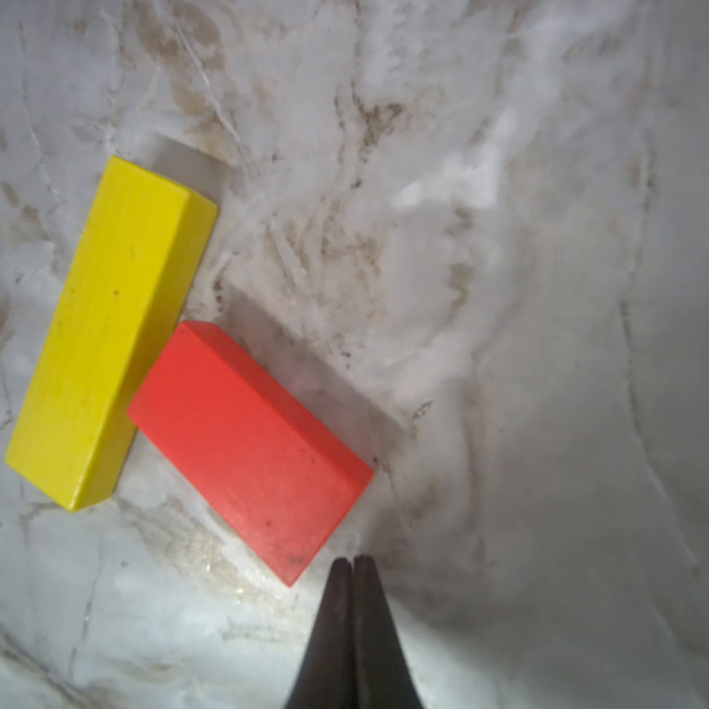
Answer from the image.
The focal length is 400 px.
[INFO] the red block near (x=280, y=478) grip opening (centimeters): 3.2
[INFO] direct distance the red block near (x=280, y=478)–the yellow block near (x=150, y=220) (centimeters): 7.1
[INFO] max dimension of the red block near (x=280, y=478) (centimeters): 5.9
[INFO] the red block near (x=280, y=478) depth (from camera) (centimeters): 9.4
